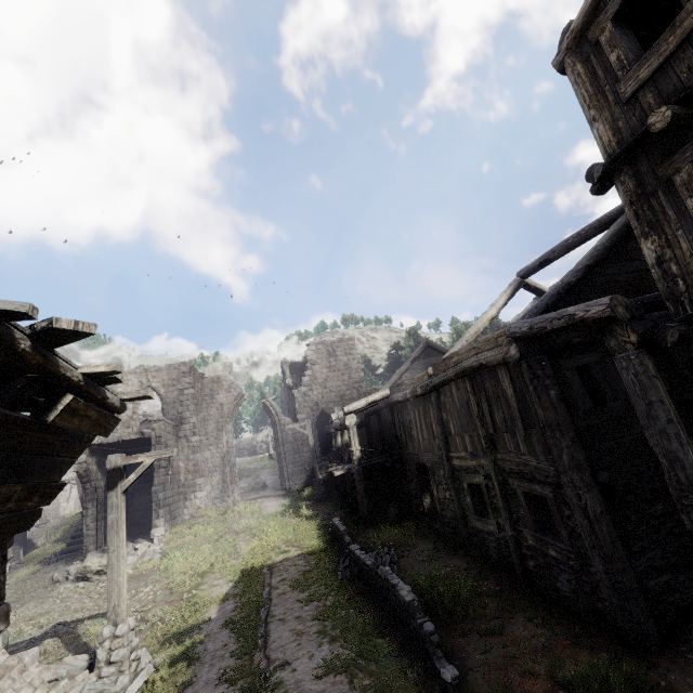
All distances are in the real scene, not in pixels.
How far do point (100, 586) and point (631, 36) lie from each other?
21483 mm

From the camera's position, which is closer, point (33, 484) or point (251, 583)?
point (33, 484)

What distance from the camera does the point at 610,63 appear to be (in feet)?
18.7

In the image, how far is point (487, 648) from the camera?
642 cm

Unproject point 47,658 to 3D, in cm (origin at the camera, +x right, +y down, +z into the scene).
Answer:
(-787, 821, 911)

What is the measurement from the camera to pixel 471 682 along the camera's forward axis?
18.4 ft

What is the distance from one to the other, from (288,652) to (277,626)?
1.21 m

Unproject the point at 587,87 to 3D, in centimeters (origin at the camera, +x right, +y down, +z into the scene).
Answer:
(418, -450, 601)

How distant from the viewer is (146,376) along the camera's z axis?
24.9m

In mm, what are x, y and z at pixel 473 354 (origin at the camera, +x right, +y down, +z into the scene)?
(3468, 221, 9445)

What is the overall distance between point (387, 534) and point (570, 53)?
539 inches

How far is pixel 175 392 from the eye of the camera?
81.8ft

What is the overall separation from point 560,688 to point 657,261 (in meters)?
6.63

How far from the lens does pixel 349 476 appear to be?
17.4 m

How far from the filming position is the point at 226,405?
84.8ft

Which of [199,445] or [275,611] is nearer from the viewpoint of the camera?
[275,611]

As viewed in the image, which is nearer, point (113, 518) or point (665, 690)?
point (665, 690)

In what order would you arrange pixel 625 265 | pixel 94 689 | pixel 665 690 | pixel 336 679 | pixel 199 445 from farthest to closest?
pixel 199 445, pixel 625 265, pixel 94 689, pixel 336 679, pixel 665 690

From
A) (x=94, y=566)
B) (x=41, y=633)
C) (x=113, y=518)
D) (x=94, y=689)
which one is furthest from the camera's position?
(x=94, y=566)

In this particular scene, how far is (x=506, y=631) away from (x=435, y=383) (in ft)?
21.4

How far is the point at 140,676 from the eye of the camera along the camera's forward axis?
7.19 metres

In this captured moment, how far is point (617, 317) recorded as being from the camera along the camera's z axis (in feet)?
18.0

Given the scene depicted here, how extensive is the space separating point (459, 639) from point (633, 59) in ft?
34.1
